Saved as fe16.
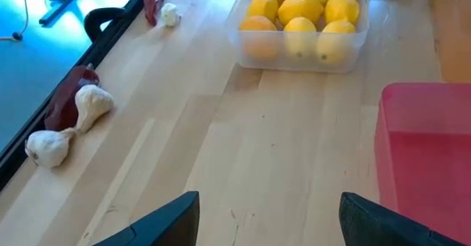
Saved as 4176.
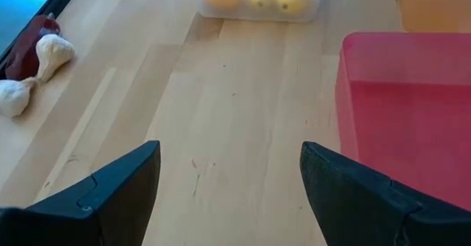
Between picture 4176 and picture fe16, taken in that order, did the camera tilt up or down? up
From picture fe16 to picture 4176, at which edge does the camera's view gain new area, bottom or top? bottom
